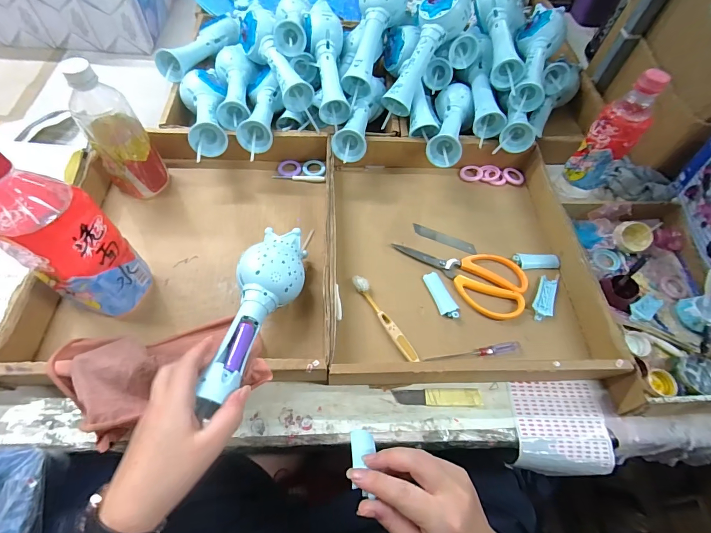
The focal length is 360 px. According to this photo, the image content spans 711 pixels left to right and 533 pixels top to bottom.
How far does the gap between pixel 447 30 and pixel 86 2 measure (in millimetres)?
651

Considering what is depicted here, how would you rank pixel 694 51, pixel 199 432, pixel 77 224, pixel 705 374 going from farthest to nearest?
pixel 694 51, pixel 705 374, pixel 77 224, pixel 199 432

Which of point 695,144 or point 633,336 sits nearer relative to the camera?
point 633,336

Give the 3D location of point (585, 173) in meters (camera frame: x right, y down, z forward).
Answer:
(0.336, -0.136, 0.524)

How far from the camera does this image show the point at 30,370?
35.9 centimetres

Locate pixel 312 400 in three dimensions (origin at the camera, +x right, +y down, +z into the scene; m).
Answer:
(-0.050, 0.155, 0.416)

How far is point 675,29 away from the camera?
21.12 inches

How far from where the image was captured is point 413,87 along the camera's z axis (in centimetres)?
57.1

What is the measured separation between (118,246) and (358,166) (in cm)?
37.1

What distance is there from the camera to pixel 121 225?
1.689 feet

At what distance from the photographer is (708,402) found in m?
0.40

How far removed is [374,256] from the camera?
1.662 ft

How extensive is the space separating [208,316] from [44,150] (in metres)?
0.36

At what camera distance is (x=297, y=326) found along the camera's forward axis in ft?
1.48

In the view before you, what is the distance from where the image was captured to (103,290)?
0.39 metres

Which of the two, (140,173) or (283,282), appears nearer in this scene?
(283,282)

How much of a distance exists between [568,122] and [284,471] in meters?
0.84

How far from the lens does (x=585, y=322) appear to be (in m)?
0.47

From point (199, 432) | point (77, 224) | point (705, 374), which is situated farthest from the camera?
point (705, 374)

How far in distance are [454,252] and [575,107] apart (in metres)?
0.45

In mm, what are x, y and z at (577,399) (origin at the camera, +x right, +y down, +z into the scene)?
(269, 162, 435)

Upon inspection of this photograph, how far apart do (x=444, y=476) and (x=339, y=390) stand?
16.5 centimetres
